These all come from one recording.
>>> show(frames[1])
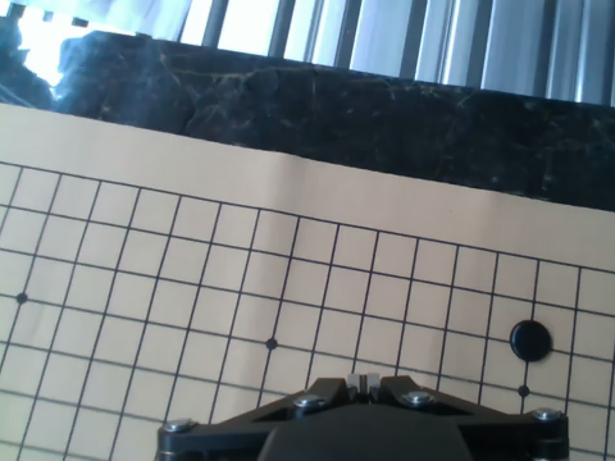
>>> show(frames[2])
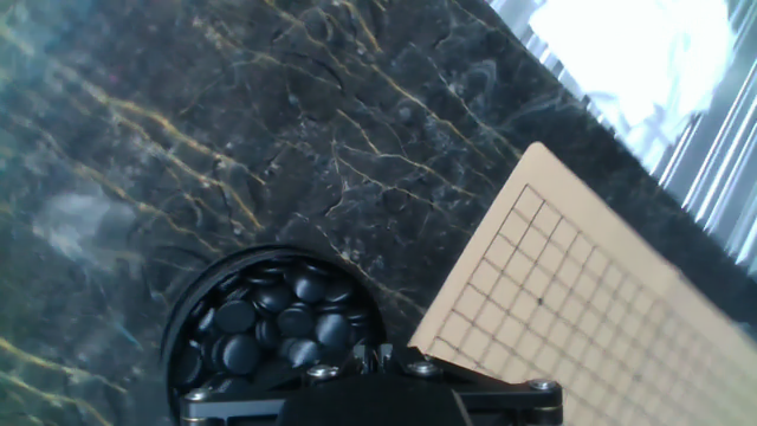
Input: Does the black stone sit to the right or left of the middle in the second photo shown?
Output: Left
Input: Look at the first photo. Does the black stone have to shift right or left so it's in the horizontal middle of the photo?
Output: Left
